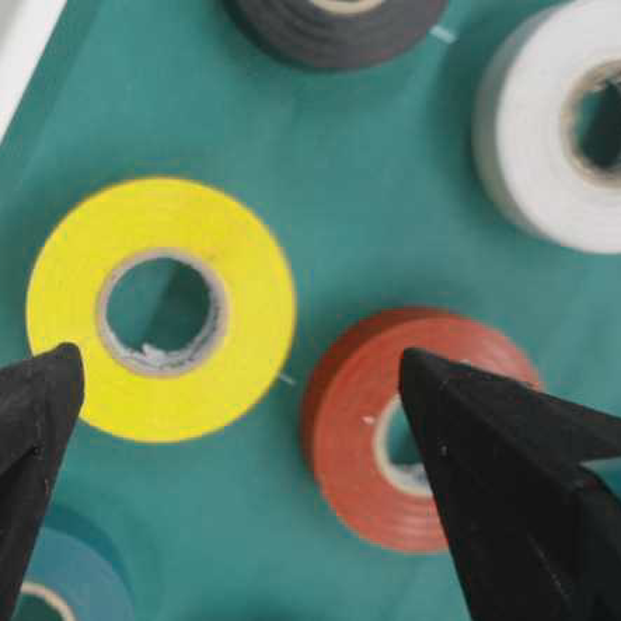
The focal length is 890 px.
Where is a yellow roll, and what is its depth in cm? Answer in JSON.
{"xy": [145, 396], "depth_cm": 25.3}
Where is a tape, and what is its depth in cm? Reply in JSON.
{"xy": [581, 48], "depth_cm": 25.6}
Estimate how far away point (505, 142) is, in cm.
25.8
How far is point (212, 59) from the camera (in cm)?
25.8
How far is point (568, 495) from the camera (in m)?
0.088
